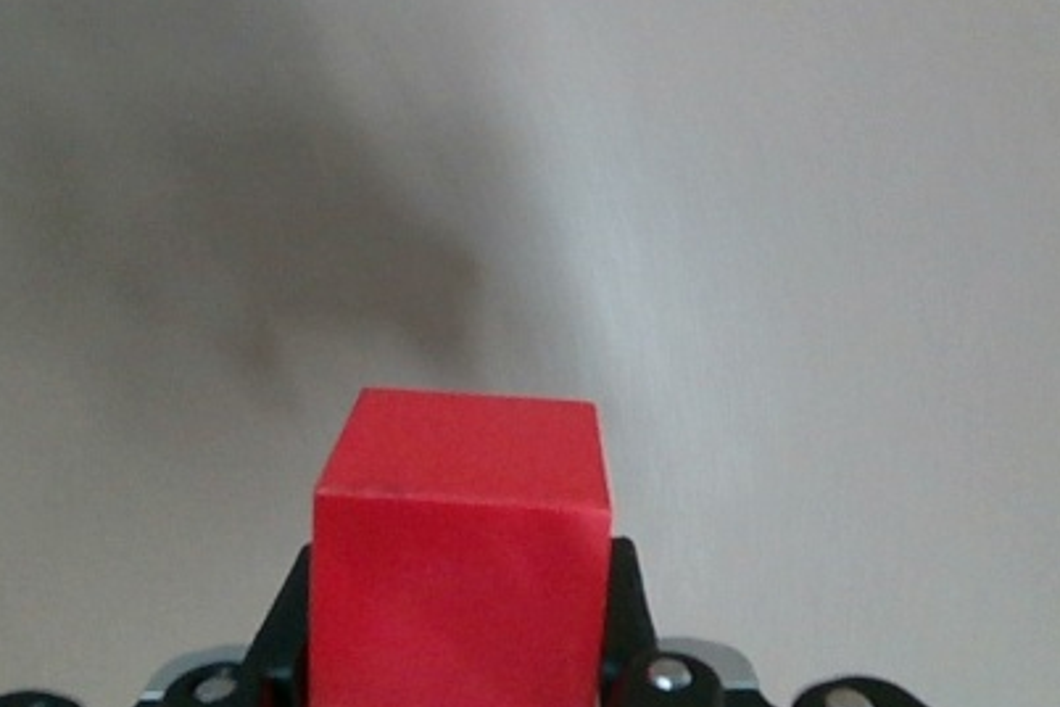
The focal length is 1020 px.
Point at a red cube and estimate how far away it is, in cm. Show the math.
Pixel: (460, 547)
Edge pixels: (311, 569), (603, 584)
Span in the image = √((603 − 311)² + (584 − 569)²) = 292 px
Physical span ≈ 3.4 cm
Distance = focal length × physical span / span in the image = 1020 × 3.4 / 292 = 11.9 cm
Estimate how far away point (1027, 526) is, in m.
0.244
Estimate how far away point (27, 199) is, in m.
0.215
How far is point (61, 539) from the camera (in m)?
0.221
